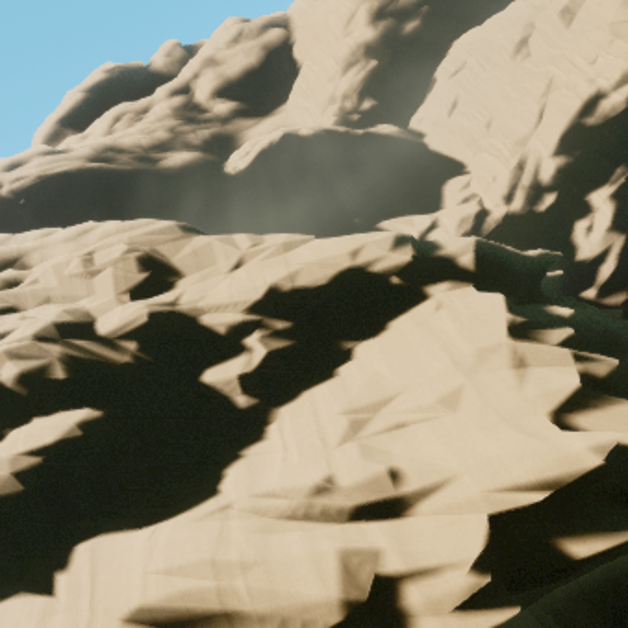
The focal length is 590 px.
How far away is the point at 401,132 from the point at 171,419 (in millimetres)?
57590

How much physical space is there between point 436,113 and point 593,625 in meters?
54.0

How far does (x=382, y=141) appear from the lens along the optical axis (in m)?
66.0

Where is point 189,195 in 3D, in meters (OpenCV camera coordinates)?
(-14.42, -13.47, 66.44)

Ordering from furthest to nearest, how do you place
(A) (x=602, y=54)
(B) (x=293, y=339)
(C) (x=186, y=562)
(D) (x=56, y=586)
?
(A) (x=602, y=54), (B) (x=293, y=339), (D) (x=56, y=586), (C) (x=186, y=562)

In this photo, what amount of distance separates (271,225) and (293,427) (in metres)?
54.0

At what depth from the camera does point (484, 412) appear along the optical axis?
11.2m

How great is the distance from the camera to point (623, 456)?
31.8ft

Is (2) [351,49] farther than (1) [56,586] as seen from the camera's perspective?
Yes

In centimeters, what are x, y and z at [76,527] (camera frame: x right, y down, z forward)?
(-492, 439, 1158)

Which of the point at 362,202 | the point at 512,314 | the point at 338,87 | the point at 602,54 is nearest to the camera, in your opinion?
the point at 512,314

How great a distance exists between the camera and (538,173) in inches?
2165

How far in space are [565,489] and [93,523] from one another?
8698 mm

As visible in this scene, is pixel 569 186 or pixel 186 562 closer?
pixel 186 562

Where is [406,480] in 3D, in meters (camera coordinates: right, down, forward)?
(1.47, 2.78, 10.06)

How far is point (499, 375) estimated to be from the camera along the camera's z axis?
1186 centimetres

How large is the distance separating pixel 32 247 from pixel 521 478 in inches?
732

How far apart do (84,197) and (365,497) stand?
61702 millimetres

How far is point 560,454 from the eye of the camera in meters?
9.40

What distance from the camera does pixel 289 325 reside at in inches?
593

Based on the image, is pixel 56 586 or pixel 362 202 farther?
pixel 362 202

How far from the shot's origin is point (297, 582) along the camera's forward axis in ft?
28.9

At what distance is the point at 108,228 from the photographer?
2055 centimetres
